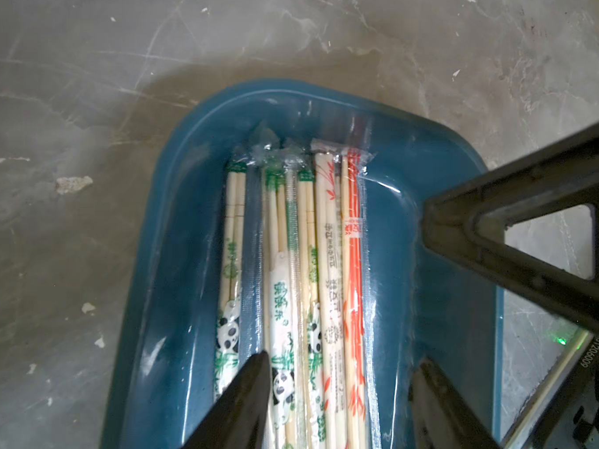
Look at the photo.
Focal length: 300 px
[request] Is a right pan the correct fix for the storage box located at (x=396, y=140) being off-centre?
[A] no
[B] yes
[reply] B
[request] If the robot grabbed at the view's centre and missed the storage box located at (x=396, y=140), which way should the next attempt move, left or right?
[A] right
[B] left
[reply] A
